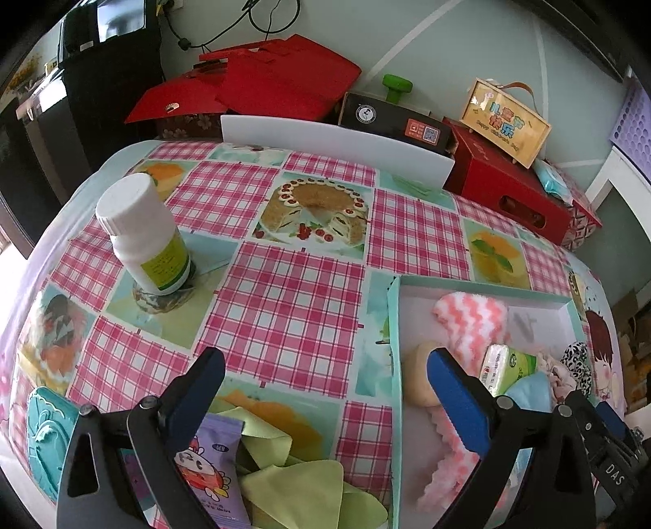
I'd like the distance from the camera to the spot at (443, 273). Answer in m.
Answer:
0.244 m
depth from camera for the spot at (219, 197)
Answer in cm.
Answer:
26.8 cm
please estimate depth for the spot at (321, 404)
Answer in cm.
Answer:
16.5 cm
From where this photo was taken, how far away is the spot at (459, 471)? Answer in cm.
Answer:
11.7 cm
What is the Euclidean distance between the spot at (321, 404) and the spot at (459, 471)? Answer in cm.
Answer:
11.6 cm
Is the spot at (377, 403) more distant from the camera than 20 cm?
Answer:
no
